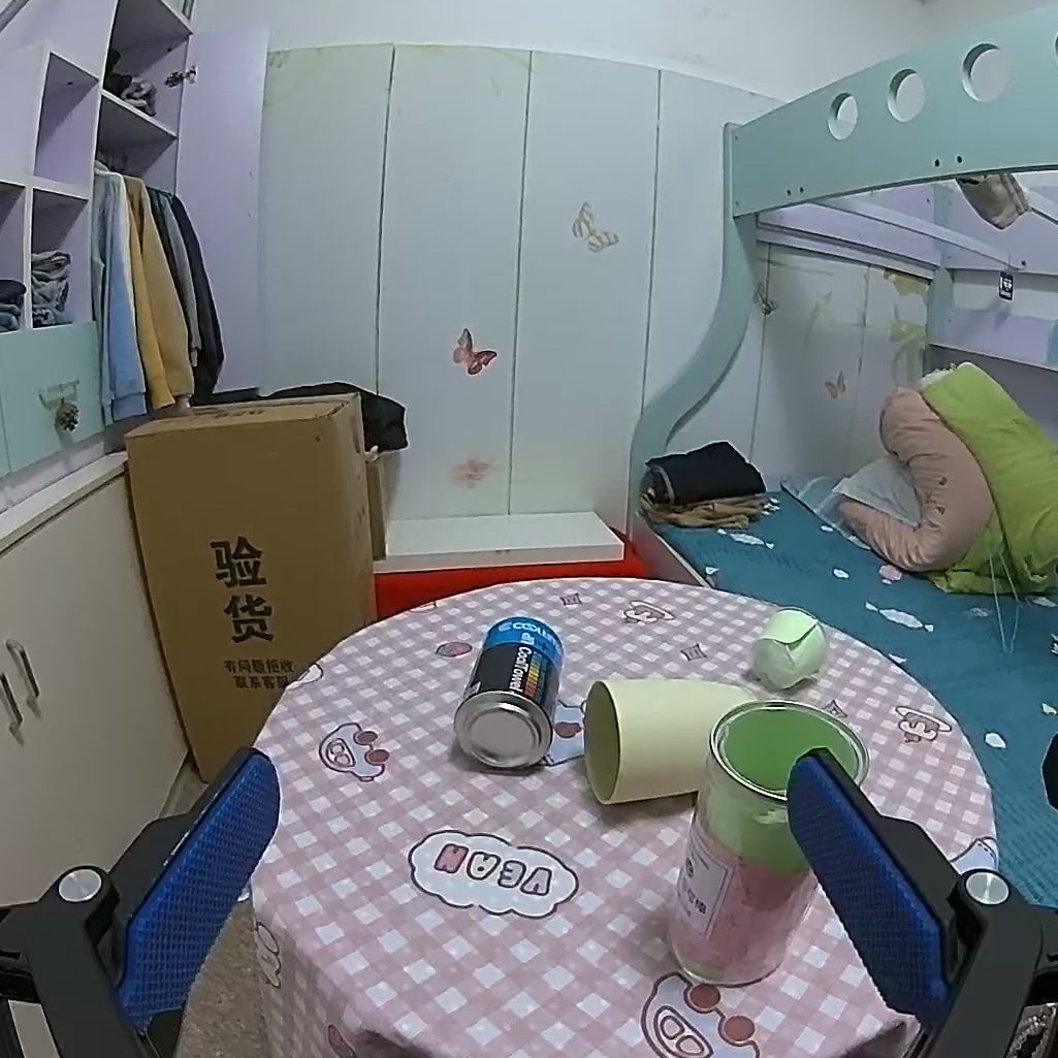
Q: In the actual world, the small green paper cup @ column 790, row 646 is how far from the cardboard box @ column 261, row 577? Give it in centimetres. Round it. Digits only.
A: 100
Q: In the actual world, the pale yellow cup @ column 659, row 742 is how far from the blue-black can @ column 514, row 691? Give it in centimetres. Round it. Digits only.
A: 10
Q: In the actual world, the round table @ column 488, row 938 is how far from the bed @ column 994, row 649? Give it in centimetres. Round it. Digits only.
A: 130
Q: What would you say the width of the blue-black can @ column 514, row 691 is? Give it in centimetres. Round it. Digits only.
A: 6
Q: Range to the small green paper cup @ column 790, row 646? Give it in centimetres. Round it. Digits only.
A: 49
